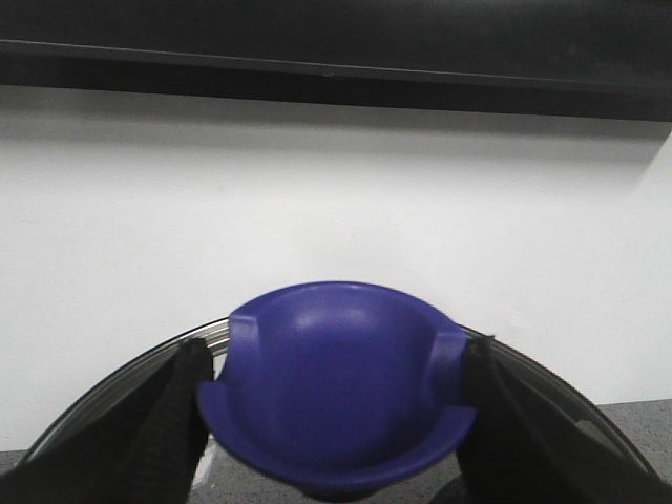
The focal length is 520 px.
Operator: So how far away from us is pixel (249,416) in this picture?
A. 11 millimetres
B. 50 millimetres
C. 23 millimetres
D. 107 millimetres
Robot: D.
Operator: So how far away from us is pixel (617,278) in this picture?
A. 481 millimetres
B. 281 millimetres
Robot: A.
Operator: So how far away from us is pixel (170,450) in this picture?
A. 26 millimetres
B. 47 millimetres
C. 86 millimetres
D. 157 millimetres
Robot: C.
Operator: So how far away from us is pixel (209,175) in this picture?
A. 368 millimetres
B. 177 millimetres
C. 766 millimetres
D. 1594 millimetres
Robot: A.
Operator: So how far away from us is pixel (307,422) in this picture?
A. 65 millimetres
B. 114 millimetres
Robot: B.
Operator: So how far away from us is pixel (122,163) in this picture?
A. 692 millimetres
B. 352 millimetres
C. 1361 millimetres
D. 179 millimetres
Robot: B.
